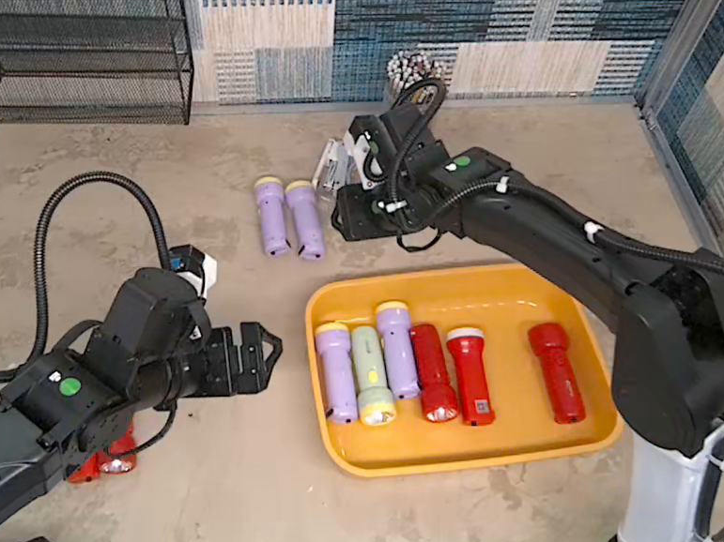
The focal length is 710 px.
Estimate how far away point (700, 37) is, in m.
1.116
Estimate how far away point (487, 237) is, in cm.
64.6
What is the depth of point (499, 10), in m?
1.130
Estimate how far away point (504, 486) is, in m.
0.839
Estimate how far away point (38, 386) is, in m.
0.540
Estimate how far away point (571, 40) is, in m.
1.176
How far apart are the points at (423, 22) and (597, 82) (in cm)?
34.2
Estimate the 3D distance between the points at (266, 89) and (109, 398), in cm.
76.9
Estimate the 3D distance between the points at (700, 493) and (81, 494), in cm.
64.3
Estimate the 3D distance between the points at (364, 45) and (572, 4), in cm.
32.9
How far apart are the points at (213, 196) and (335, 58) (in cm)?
31.2
